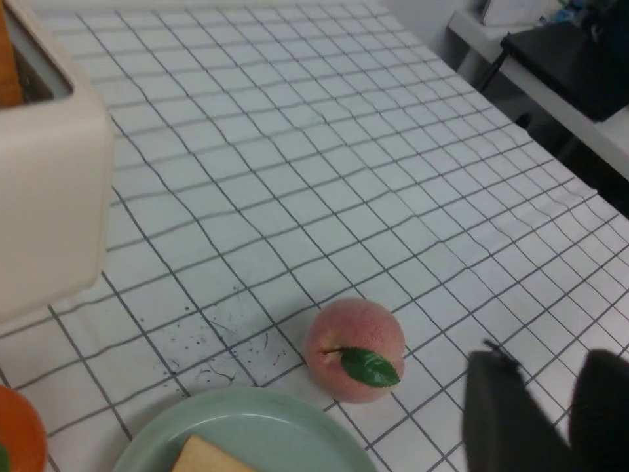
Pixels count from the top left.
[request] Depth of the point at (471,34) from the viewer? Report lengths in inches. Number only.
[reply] 47.6
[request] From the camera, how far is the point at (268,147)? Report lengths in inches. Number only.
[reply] 25.2
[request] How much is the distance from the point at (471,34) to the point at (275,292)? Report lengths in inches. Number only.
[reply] 35.8
